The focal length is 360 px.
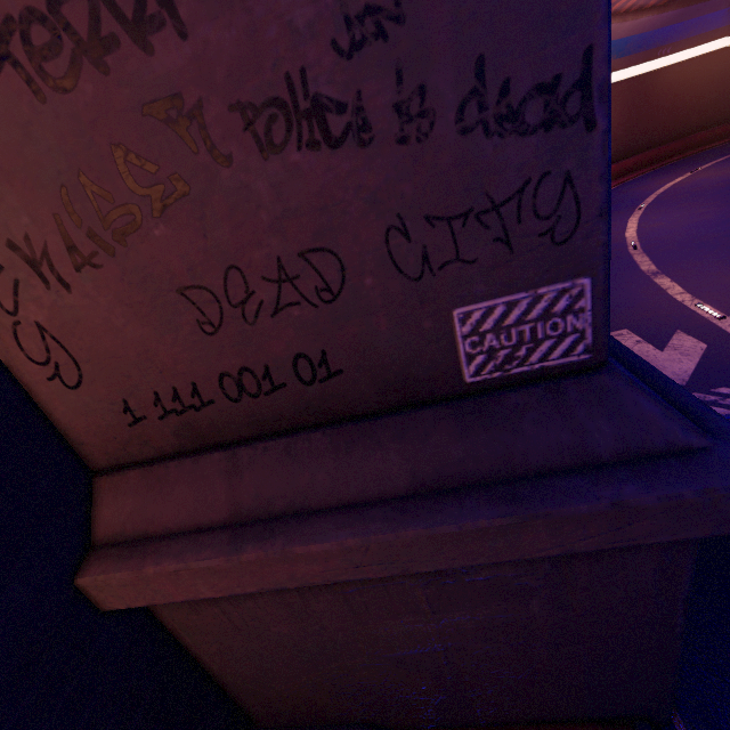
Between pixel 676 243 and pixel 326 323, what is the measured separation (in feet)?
68.1

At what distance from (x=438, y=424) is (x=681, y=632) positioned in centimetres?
311

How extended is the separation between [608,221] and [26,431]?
180 inches

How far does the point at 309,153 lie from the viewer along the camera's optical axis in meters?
2.15

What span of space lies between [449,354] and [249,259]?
5.10 feet

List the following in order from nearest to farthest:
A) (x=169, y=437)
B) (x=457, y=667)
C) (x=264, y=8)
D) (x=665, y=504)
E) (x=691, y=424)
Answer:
(x=264, y=8) < (x=665, y=504) < (x=691, y=424) < (x=169, y=437) < (x=457, y=667)

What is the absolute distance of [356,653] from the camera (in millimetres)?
3863

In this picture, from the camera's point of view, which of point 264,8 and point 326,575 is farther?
point 326,575

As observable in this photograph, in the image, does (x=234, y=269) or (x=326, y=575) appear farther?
(x=326, y=575)

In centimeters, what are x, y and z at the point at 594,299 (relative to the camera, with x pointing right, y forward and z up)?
(153, 244, 44)

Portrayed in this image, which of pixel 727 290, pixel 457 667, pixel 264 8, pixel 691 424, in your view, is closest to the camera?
pixel 264 8

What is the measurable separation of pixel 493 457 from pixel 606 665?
2944 mm

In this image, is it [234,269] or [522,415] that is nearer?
[234,269]

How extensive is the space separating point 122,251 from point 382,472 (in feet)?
7.99

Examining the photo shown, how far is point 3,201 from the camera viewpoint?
7.81ft

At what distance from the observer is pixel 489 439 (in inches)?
107

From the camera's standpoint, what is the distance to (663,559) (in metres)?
2.92

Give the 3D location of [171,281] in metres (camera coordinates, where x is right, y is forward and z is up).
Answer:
(-1.36, 2.56, 0.59)

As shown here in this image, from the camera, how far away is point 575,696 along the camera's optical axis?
4.00 metres

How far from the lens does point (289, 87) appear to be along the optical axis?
6.59 feet

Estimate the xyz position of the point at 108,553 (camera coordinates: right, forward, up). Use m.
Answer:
(-2.24, 3.19, -1.65)

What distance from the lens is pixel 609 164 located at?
2.10 meters

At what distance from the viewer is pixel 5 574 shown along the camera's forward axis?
2.67 metres
